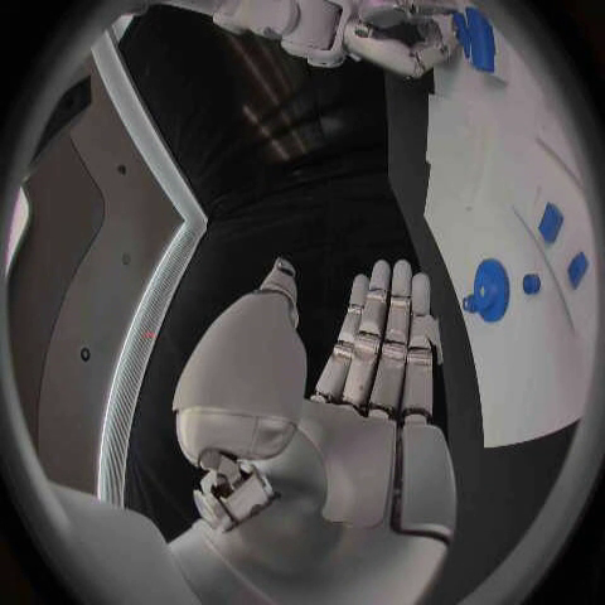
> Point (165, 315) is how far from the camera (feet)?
4 ft
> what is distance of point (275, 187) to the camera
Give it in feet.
4 ft
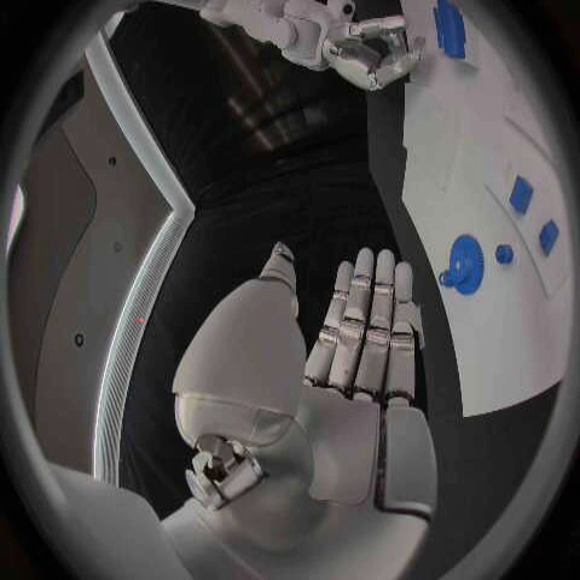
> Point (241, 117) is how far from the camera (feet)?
3 ft
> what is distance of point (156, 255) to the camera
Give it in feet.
4 ft
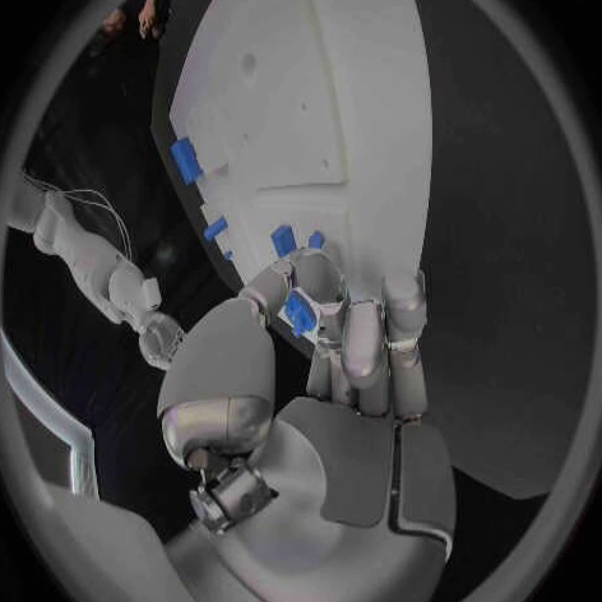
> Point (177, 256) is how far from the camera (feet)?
4 ft
